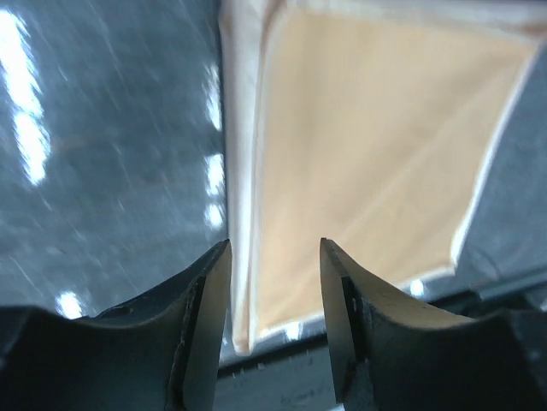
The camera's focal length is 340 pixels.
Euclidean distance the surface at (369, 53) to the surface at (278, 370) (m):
0.271
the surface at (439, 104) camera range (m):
0.242
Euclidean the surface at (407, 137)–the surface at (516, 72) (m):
0.112
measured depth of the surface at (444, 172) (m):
0.279
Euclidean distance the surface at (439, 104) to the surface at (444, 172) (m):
0.063
